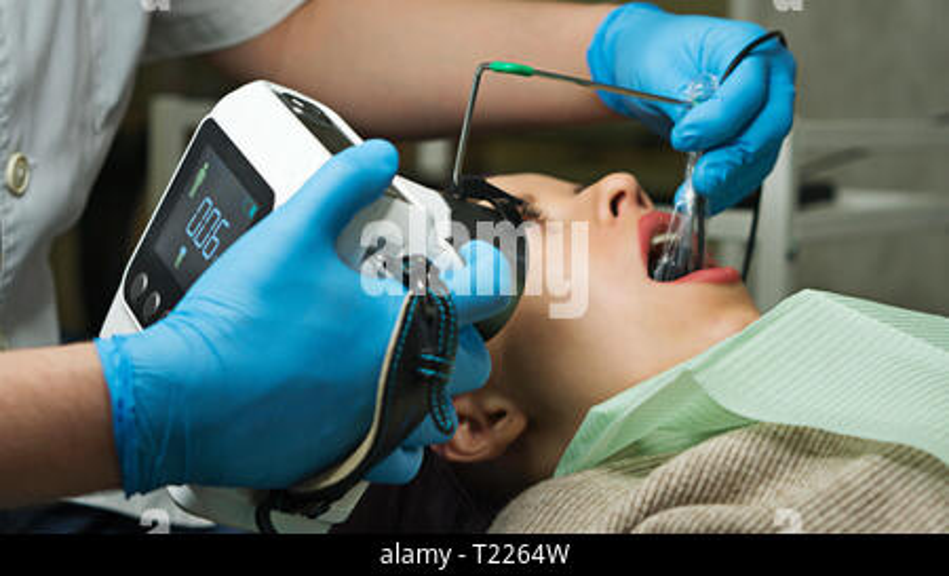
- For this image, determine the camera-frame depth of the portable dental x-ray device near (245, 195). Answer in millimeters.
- 596 mm
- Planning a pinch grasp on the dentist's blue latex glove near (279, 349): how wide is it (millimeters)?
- 116 mm
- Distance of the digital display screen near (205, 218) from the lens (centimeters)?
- 61.1 cm
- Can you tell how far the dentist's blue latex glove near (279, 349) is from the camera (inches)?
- 21.5 in
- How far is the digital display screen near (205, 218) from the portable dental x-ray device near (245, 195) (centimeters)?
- 2.8 cm
